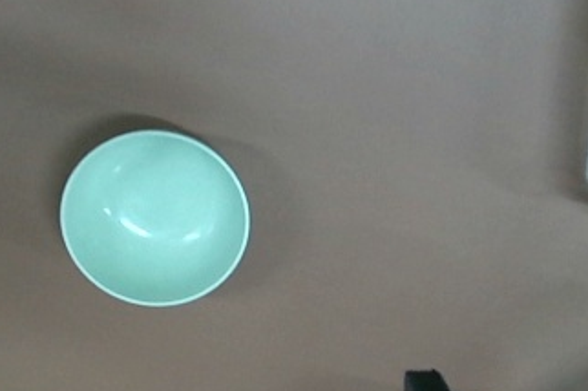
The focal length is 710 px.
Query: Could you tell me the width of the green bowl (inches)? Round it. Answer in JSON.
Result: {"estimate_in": 5}
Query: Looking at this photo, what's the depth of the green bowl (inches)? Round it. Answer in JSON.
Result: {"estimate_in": 22}
